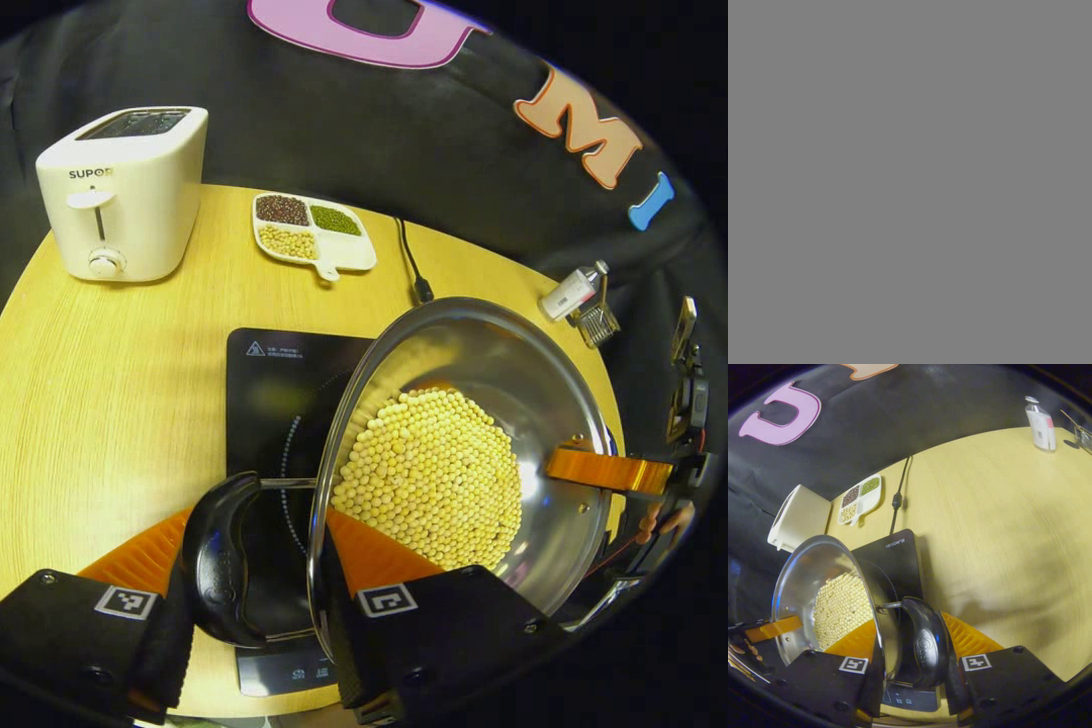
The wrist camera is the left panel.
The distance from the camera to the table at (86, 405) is 17cm.
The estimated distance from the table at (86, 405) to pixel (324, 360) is 19cm.
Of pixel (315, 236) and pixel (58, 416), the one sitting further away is pixel (315, 236).
